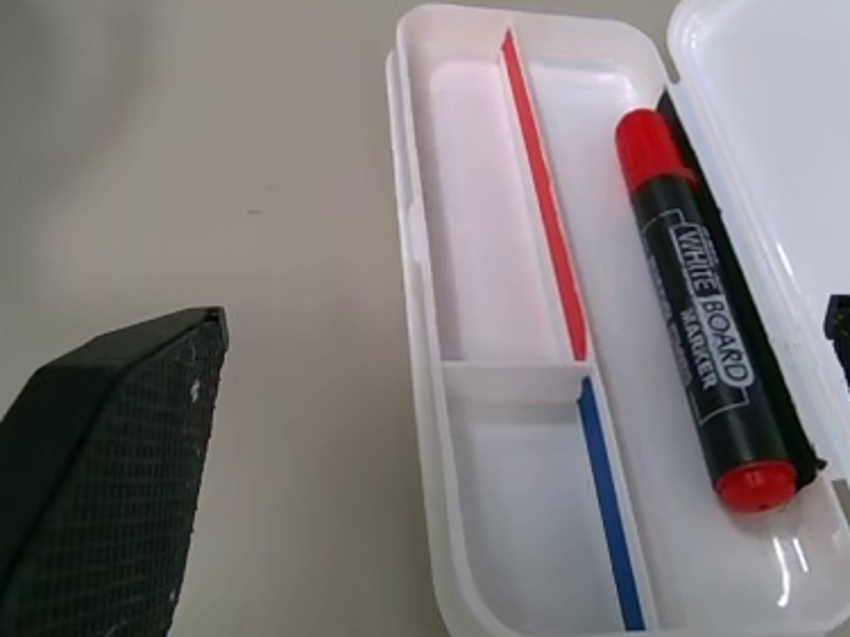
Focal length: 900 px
In reality, the red marker near x=746, y=456 is 1.6 cm wide.
Looking through the camera, the red marker near x=746, y=456 is about 20.2 cm away.
